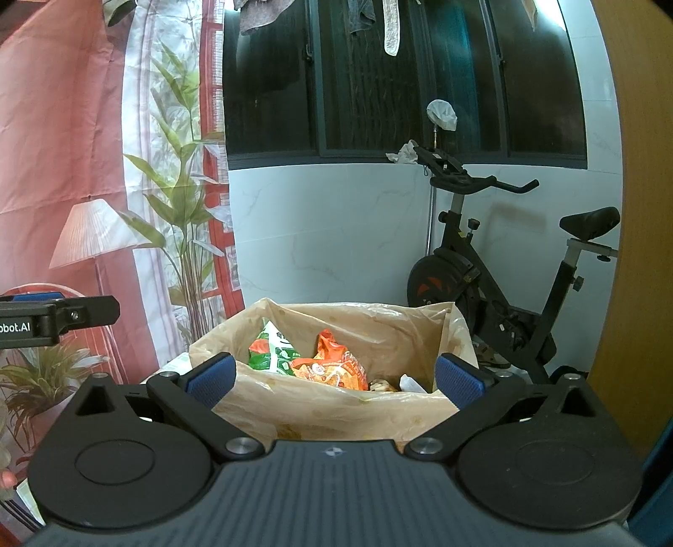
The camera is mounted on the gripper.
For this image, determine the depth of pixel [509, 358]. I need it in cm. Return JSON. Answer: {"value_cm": 113.3}
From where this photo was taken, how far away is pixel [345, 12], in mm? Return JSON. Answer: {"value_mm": 1320}
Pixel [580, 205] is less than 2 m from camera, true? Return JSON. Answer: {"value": true}
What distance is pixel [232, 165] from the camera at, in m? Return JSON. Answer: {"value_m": 1.189}
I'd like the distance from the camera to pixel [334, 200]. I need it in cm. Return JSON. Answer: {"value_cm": 142.9}
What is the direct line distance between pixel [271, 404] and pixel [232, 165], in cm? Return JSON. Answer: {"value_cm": 113.7}
